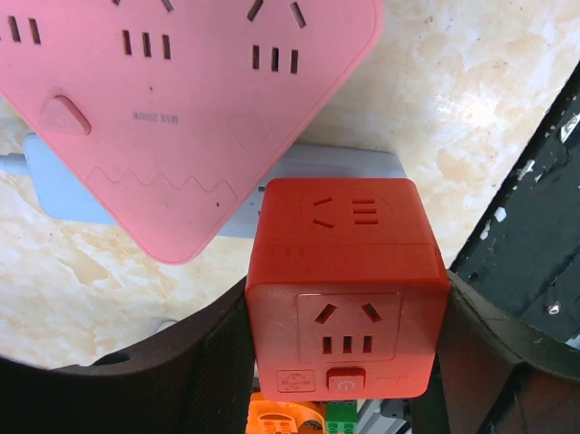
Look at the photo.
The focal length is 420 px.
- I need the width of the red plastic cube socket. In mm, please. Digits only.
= 57
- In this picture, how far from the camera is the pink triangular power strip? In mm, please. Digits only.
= 141
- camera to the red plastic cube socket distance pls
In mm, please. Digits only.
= 115
